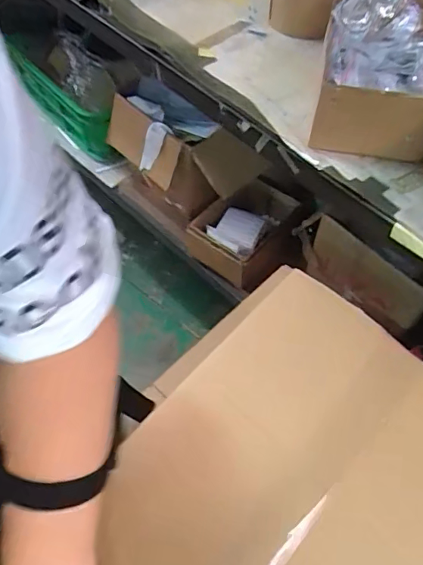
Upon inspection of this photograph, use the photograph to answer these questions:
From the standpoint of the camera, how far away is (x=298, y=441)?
0.416 metres

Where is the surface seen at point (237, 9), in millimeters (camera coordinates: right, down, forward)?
(42, -423, 791)

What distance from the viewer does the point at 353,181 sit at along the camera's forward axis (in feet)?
1.980

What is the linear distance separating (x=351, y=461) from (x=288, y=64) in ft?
1.843

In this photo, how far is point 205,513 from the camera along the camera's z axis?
39.5cm

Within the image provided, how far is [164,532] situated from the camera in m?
0.389

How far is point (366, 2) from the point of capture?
0.619 m

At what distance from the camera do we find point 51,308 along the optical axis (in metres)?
0.238

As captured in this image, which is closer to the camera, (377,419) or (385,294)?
(377,419)

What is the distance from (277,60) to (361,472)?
1.918ft

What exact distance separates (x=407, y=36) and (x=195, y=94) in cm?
28.3

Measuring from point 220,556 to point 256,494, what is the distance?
5.6cm

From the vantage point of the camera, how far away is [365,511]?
15.16 inches

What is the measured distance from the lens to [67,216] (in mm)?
241

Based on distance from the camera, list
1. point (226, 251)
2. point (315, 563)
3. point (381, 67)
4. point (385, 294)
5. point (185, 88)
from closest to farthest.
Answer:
point (315, 563) → point (381, 67) → point (185, 88) → point (385, 294) → point (226, 251)

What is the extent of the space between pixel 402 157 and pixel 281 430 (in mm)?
386

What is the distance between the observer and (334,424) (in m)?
0.417

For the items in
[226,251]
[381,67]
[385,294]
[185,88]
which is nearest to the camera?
[381,67]

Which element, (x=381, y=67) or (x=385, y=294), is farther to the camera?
(x=385, y=294)

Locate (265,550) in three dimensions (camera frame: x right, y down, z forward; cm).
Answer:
(4.4, 21.8, 38.0)

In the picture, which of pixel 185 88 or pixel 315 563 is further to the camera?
pixel 185 88

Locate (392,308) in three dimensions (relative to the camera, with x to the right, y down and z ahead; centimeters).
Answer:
(31.3, 4.6, 82.8)

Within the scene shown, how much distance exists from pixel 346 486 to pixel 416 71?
48.6 cm
